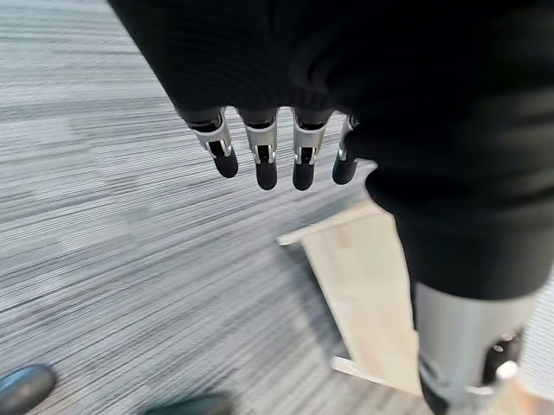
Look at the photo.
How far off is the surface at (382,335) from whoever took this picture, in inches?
That's 22.4 inches.
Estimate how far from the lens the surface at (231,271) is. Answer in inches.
Maybe 25.0 inches.
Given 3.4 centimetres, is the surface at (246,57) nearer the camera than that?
no
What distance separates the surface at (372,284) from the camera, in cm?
Estimated at 53.4 centimetres.
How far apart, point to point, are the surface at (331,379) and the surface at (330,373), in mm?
The distance is about 17 millimetres.
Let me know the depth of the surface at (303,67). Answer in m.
It's about 0.063 metres away.
